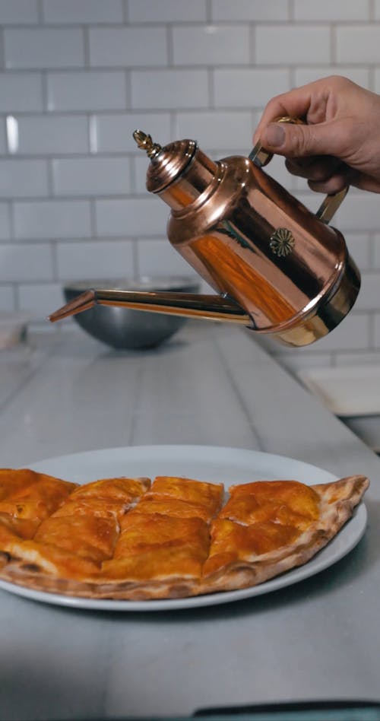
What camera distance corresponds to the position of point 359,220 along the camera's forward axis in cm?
207

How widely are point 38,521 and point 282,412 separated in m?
0.55

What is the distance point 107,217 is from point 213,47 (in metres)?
0.51

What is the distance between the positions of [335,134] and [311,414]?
400 millimetres

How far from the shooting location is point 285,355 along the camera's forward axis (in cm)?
213

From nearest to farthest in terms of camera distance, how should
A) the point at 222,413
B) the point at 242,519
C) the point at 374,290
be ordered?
the point at 242,519 < the point at 222,413 < the point at 374,290

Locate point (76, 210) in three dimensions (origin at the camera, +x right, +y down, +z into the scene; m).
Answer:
(-0.30, -0.40, 2.04)

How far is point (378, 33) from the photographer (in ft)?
6.56

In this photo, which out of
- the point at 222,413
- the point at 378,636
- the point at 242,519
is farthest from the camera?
the point at 222,413

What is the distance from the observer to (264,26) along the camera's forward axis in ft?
6.49

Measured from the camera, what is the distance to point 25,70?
6.45 ft

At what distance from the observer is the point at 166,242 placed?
205cm

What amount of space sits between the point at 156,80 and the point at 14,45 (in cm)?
37

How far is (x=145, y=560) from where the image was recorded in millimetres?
517

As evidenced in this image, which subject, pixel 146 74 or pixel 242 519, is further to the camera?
pixel 146 74

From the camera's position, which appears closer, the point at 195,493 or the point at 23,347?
the point at 195,493

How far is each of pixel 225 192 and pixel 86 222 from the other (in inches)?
55.0

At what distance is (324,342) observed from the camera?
6.93ft

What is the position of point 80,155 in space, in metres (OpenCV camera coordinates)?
(-0.29, -0.54, 2.01)

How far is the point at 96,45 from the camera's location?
1.95m

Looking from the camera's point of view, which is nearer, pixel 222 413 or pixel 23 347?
pixel 222 413

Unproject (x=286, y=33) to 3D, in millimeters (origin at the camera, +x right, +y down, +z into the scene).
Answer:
(248, -843, 1986)

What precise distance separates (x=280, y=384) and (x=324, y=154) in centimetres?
46
